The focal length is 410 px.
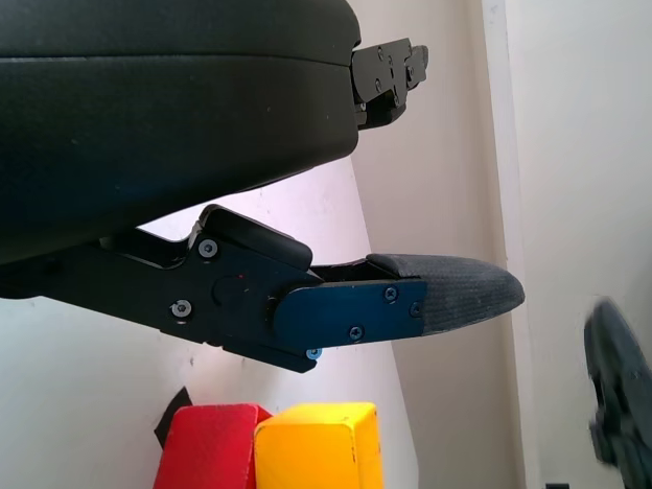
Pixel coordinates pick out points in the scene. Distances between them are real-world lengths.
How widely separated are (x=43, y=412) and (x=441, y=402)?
2.518ft

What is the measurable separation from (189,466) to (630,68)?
70.0 centimetres

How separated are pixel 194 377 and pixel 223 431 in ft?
0.176

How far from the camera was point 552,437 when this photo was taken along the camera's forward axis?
0.781m

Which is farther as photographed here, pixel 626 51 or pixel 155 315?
pixel 626 51

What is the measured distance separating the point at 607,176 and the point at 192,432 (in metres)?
0.672

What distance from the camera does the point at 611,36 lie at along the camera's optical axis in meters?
0.552

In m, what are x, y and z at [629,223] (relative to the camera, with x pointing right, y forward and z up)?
(0.465, 0.625, 0.033)

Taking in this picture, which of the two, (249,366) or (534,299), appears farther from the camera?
(534,299)

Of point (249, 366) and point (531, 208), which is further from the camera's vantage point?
point (531, 208)

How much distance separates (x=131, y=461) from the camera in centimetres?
16.8

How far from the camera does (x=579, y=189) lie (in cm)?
62.4

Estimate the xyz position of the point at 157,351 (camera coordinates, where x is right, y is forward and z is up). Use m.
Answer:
(-0.081, 0.195, -0.051)

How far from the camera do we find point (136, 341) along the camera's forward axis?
183mm

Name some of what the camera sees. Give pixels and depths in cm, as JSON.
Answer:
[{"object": "red block", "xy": [211, 450], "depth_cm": 16.8}]

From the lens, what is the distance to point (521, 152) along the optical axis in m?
0.617

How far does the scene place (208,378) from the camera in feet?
0.745

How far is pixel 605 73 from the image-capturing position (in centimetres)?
56.8
